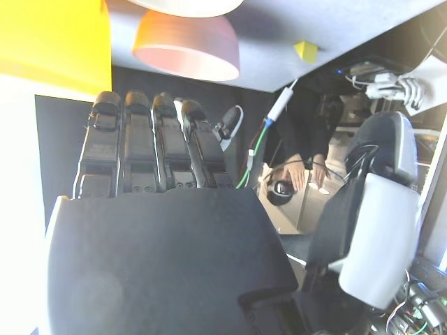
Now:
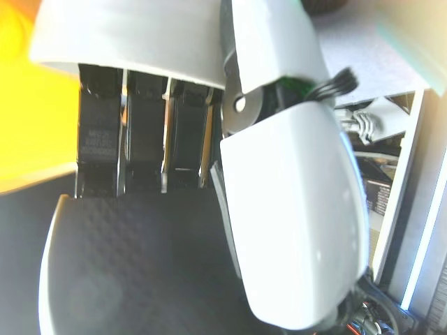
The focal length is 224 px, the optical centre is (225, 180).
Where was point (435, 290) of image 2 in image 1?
out of view
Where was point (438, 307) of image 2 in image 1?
out of view
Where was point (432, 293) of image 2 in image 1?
out of view
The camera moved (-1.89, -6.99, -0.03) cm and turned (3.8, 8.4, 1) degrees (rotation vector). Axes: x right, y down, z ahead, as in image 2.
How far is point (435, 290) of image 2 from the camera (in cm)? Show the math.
Match in image 1: out of view, so can't triangulate
Depth by eye ~ 37.3 cm
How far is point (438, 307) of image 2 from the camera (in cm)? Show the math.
Match in image 1: out of view, so can't triangulate
Depth by eye ~ 36.5 cm
